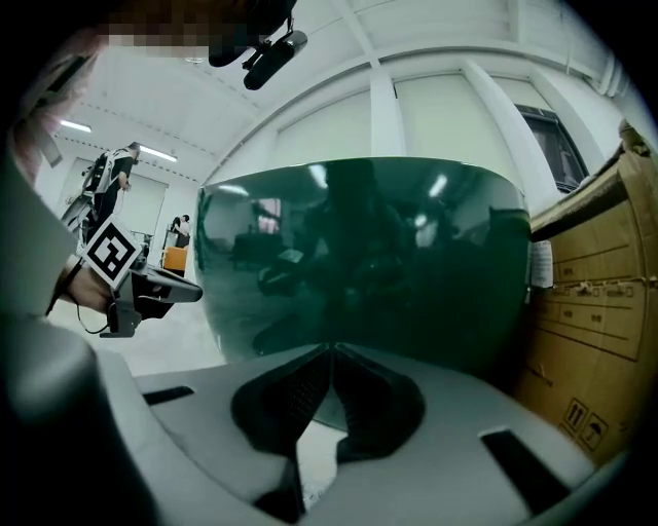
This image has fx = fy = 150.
Compute the depth of the spot at (378, 333) in camera coordinates. Round it. 0.20 meters
Give me the depth of the spot at (206, 363). Round it. 0.38 meters
Which is the far one, the spot at (339, 144) or the spot at (431, 278)? The spot at (339, 144)
Does the spot at (281, 146) sit beyond the 1 meter mark from the camera? Write 1 for yes and 0 for no. 1
